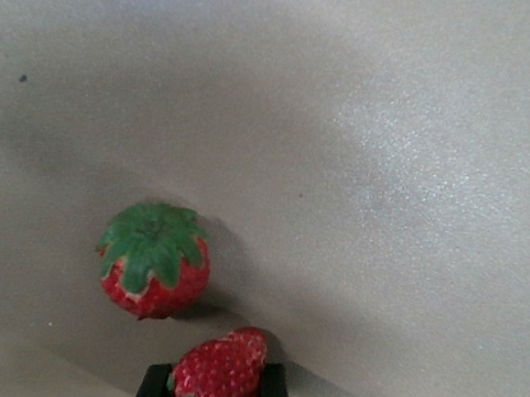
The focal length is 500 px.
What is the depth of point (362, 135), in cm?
14.4
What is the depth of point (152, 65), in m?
0.14
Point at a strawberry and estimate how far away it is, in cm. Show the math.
Position in the image: (217, 389)
Edges: (168, 383), (259, 394)
Span in the image = √((259 − 168)² + (394 − 383)²) = 92 px
True span ≈ 2.6 cm
Distance = focal length × true span ÷ span in the image = 500 × 2.6 ÷ 92 = 14.1 cm
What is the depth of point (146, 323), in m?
0.16
